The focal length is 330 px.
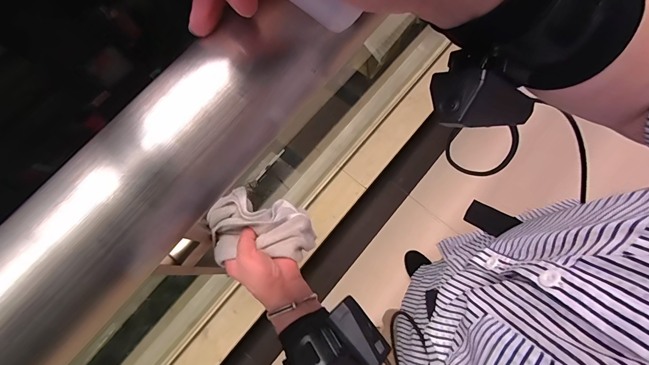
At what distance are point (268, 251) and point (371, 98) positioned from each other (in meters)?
0.82

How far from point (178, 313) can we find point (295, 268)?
87.2 cm

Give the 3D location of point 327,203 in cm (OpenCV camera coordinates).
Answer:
(0.9, 7.2, 113.4)

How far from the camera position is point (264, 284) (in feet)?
1.22

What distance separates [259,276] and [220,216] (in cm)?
10.9

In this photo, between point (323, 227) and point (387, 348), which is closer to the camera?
point (387, 348)

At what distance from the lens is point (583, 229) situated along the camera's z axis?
228mm

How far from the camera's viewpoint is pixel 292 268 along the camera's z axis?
0.40 metres

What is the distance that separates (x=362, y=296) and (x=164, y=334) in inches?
26.53

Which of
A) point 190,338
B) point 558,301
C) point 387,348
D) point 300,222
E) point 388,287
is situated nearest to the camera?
point 558,301

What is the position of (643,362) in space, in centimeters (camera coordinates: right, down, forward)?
(15.3, 8.6, 15.9)

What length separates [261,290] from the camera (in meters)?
0.37

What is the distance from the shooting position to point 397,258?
124.2 cm

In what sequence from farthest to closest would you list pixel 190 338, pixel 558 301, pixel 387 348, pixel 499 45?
pixel 190 338 → pixel 387 348 → pixel 558 301 → pixel 499 45

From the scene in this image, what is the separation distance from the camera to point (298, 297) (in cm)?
38.1

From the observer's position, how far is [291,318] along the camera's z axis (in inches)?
14.49

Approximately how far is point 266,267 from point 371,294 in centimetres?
92.3

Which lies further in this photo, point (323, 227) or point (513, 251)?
point (323, 227)

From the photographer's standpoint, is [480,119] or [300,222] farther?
[300,222]

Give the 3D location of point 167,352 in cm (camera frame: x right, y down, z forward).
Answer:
(-50.6, 55.0, 107.5)

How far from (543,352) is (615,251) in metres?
0.08

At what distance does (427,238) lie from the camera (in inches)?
48.42

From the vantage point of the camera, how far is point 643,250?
0.19 m
